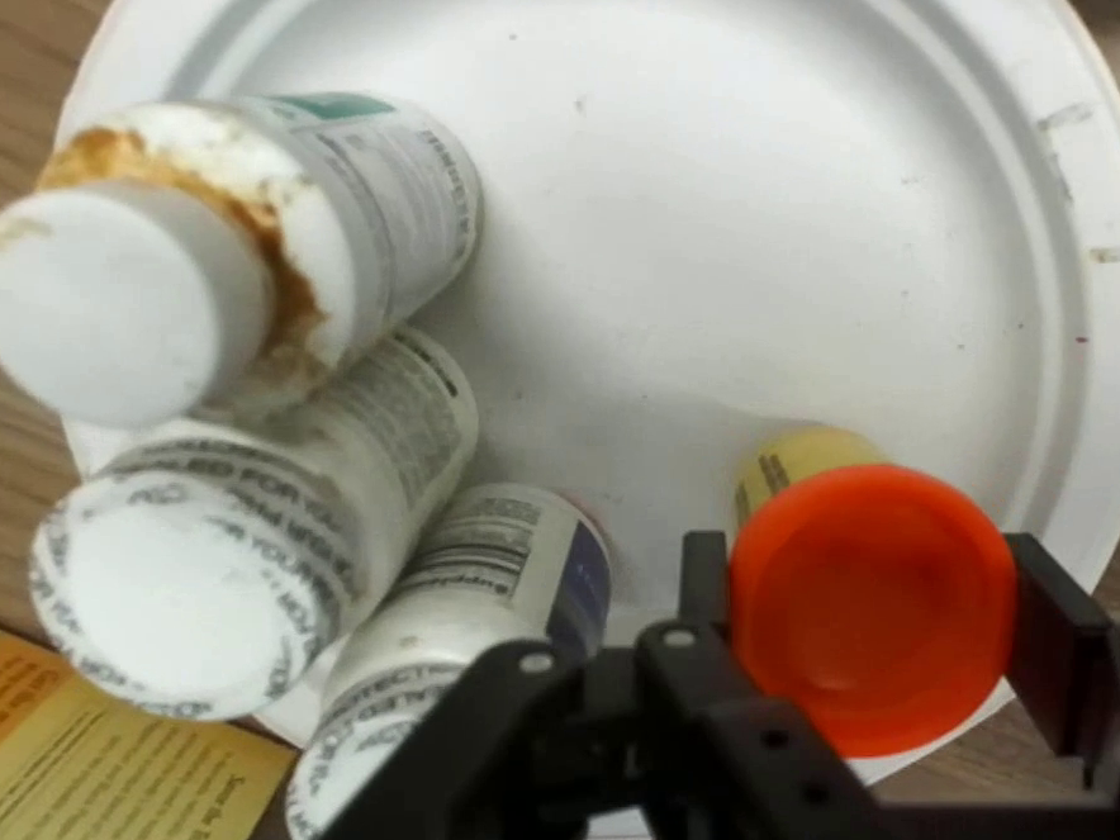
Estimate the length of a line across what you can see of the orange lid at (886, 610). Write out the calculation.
True size ≈ 5.0 cm
Endpoints: (760, 508), (988, 694)
Size in pixels = √((988 - 760)² + (694 - 508)²) = 294 px
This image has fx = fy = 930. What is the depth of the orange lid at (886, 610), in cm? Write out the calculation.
Depth = focal length · true size / size in pixels = 930 · 5.0 / 294 = 15.8 cm
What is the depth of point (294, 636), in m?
0.131
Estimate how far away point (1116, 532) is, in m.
0.192
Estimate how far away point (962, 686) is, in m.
0.155
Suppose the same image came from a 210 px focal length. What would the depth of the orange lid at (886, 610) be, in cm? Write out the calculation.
Depth = focal length · true size / size in pixels = 210 · 5.0 / 294 = 3.6 cm
